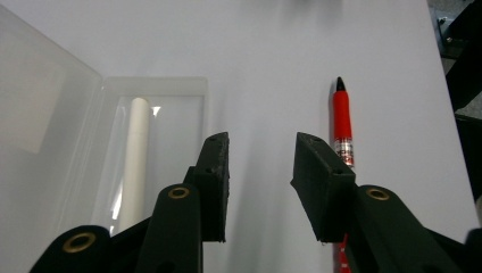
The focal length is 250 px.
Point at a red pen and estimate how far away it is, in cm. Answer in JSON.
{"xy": [343, 145], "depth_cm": 16.1}
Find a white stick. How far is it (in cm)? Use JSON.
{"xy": [131, 213], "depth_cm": 14.2}
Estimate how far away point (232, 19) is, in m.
0.224
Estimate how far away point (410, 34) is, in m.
0.218
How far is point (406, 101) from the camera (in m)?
0.188
